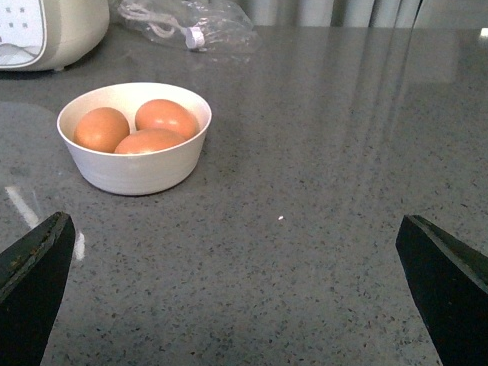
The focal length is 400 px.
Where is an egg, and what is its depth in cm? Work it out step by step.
Pixel: (159, 113)
Edges: (137, 111), (198, 124)
Apparent size = √((198 - 137)² + (124 - 111)²) = 62 px
True size ≈ 5.4 cm
Depth = focal length × true size / apparent size = 400 × 5.4 / 62 = 34.8 cm
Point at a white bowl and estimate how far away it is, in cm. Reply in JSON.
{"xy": [132, 175], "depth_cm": 27.6}
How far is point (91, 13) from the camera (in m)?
0.502
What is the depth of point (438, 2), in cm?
71.1
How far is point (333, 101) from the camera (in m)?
0.443
